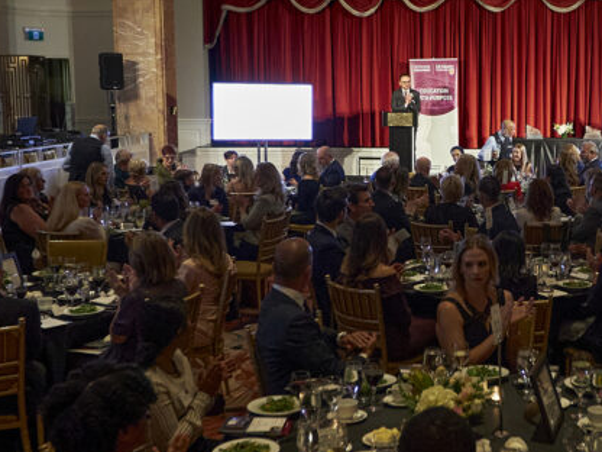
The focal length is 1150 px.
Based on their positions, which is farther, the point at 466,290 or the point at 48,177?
the point at 48,177

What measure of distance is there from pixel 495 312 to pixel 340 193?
477 cm

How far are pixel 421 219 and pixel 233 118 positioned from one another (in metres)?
9.92

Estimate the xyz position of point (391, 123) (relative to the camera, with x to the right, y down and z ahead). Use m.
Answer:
(1.35, -1.51, 17.16)

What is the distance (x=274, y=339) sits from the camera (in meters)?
4.83

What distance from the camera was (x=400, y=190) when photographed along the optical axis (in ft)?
36.3

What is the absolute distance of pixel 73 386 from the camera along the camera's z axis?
3.21 m

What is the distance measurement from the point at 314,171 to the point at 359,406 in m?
7.49

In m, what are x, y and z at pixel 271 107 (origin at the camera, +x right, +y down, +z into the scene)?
(-0.44, -1.85, 18.49)

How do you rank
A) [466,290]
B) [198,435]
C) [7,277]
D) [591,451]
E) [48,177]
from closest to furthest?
[591,451] → [198,435] → [466,290] → [7,277] → [48,177]

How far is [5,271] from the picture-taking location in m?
6.53

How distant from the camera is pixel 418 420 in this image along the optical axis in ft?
8.21

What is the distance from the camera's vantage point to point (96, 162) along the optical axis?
11357 millimetres

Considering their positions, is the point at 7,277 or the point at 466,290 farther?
the point at 7,277

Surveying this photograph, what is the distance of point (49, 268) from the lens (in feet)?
23.5

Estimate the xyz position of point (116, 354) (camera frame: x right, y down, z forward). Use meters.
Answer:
(-0.73, 0.51, 4.68)

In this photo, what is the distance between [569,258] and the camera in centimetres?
717

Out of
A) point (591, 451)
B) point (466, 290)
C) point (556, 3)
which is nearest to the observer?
point (591, 451)

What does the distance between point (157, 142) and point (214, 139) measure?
10.5 feet

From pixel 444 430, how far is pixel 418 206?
8170 mm

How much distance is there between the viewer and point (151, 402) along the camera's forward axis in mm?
3014

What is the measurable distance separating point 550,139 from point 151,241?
39.7 feet

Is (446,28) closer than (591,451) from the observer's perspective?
No
